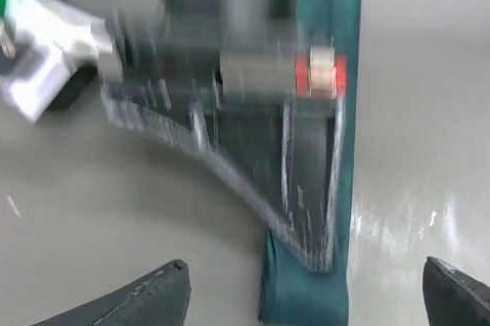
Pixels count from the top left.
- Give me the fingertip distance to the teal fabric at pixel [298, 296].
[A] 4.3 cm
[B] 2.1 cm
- [A]
